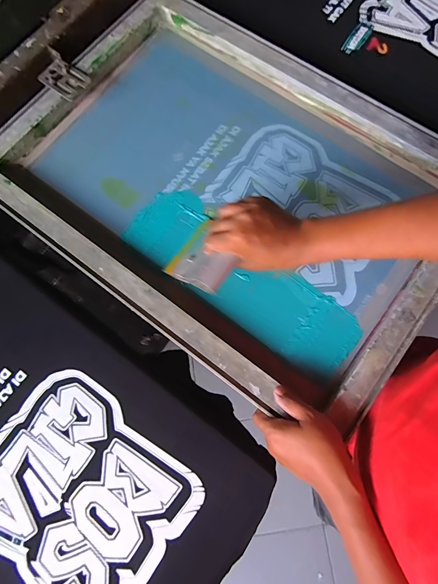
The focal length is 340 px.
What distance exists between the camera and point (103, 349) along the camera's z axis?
466mm

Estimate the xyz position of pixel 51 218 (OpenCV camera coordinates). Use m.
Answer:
(-0.239, -0.104, 0.509)

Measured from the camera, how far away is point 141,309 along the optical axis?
45.9cm

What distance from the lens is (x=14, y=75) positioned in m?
0.57

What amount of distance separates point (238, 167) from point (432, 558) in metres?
0.52

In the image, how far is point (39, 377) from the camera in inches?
18.33

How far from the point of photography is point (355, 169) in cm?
52.1

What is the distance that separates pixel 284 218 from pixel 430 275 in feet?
0.71

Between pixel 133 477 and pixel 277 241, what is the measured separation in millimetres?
342

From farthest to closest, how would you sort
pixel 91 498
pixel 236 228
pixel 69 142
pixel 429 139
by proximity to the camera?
pixel 69 142 > pixel 429 139 > pixel 91 498 > pixel 236 228

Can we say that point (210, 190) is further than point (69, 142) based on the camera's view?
No

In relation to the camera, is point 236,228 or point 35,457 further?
point 35,457

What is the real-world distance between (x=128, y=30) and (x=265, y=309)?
52.6 centimetres

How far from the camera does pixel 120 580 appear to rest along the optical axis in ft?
1.26

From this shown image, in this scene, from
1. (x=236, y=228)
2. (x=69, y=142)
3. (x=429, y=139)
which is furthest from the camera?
(x=69, y=142)

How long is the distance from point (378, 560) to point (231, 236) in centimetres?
35.7

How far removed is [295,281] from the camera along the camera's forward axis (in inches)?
18.78

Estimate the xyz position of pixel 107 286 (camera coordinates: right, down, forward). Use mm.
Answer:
(-150, -6, 468)

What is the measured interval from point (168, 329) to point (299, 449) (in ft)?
0.71

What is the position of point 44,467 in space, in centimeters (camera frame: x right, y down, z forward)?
(-21.9, 22.4, 43.2)

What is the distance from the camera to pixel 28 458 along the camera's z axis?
0.43m

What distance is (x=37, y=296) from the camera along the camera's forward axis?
1.618 ft

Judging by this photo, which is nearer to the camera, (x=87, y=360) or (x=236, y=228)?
(x=236, y=228)
